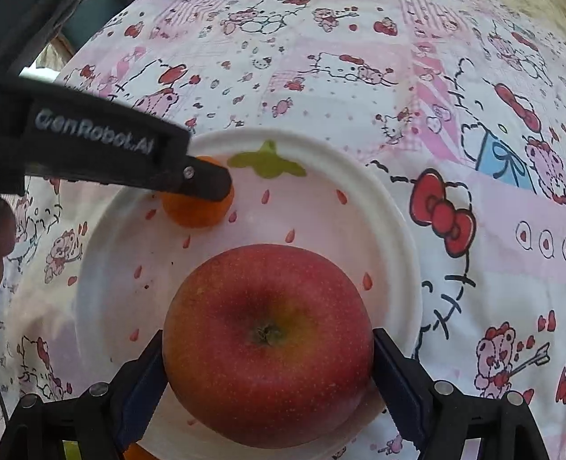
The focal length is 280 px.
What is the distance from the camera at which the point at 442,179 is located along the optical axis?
0.14 metres

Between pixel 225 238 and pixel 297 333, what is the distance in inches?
4.21

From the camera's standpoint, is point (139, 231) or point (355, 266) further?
point (139, 231)

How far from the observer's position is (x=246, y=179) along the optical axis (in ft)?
0.57

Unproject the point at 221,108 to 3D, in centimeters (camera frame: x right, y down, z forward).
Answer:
(-4.6, -9.6, 19.7)

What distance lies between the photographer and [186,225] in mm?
155

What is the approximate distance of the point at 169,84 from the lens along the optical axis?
223mm

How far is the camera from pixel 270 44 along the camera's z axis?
0.23 m

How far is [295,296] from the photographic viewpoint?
0.248ft

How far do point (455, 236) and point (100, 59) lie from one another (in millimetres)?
431

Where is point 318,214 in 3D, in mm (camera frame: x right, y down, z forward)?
(20, -9, 158)

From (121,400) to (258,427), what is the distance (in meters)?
0.04

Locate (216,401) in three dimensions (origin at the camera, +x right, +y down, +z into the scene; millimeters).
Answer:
(-17, 45, 62)

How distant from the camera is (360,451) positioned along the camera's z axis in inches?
3.92

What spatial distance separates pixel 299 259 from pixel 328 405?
1.75 inches

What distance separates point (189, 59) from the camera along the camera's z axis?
243 mm

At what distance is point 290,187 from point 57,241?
21.0 cm

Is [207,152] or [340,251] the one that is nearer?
[340,251]

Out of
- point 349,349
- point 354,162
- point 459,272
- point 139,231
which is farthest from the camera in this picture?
point 139,231

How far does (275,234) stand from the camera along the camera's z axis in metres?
0.16

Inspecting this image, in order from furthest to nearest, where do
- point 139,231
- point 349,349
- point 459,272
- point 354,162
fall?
point 139,231 → point 354,162 → point 459,272 → point 349,349

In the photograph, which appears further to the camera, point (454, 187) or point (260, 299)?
point (454, 187)

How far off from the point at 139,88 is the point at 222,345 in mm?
285
